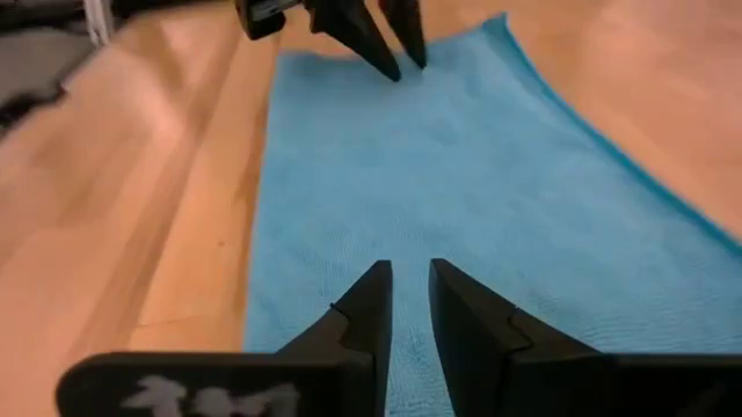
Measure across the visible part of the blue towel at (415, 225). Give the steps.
Real span ≈ 20.8 cm
Edges: (252, 255), (656, 183)
Span in pixels = sqrt((656 - 252)^2 + (255 - 183)^2) = 410 px
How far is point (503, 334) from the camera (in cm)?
6.3
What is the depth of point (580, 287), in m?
0.156
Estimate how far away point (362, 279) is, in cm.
9.0
